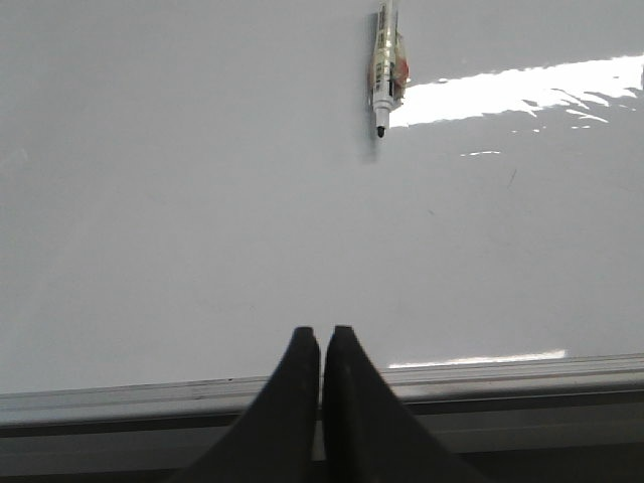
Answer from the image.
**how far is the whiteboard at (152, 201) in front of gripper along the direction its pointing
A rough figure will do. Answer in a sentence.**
Measured along the approach axis, the fingertips are short of the whiteboard at (152, 201) by 10 inches.

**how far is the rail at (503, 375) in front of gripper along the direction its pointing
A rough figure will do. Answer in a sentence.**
Measured along the approach axis, the fingertips are short of the rail at (503, 375) by 6 inches.

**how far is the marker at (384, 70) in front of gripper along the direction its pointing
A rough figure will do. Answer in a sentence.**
Measured along the approach axis, the fingertips are short of the marker at (384, 70) by 11 inches.

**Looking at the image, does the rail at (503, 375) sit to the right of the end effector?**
Yes.

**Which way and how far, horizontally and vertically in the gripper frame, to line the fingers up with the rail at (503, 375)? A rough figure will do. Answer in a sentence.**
To line the gripper up with the rail at (503, 375) in its own frame, it should move 4 inches to the right and 5 inches down.

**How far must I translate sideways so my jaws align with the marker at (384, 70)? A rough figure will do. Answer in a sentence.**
The side-to-side move that centers the gripper on the marker at (384, 70) is 2 inches to the right.

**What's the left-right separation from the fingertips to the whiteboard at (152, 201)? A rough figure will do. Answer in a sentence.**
Centering the tool tip on the whiteboard at (152, 201) calls for a sideways translation of 5 inches to the left.

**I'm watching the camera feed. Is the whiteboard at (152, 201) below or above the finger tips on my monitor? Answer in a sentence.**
The whiteboard at (152, 201) appears above the finger tips in the photo.

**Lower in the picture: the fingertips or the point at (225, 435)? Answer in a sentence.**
The point at (225, 435) is lower in the picture.

